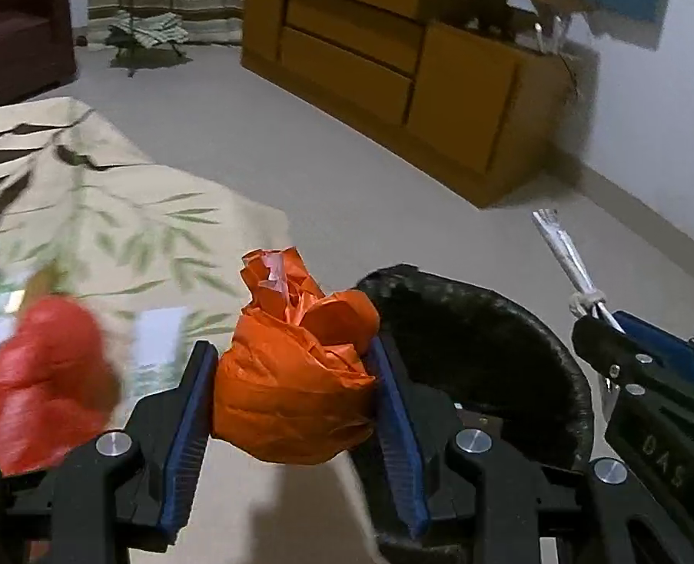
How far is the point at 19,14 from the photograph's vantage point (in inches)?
57.41

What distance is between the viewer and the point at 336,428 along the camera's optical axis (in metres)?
0.105

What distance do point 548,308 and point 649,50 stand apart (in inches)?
38.84

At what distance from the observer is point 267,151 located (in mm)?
1493

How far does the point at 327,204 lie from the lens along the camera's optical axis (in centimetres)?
132.7

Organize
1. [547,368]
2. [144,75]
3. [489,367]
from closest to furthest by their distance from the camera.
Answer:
[547,368], [489,367], [144,75]

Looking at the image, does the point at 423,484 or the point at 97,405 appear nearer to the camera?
the point at 423,484

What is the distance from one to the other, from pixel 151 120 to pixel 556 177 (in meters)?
1.575

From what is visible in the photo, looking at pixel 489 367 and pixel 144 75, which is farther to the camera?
pixel 144 75

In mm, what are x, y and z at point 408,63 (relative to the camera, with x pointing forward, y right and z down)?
(1363, 207, -678)

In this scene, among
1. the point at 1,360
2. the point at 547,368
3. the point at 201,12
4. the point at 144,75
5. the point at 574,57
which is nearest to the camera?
the point at 1,360

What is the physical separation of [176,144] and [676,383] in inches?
61.87

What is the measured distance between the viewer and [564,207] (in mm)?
1545

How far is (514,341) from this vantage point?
1.321 feet

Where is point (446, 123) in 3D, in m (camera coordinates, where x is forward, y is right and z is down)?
(1.372, 0.315, -0.478)

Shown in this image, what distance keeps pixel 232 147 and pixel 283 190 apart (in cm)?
30.2

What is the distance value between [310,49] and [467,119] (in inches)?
28.56

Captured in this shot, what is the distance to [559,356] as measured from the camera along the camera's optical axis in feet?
1.213

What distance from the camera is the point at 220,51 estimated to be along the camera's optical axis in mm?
2189

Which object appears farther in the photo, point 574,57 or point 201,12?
point 201,12

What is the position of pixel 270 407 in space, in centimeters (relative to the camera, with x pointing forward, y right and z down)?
(10.2, -1.6, 2.8)

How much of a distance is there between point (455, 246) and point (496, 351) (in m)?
0.902

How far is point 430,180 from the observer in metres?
1.509
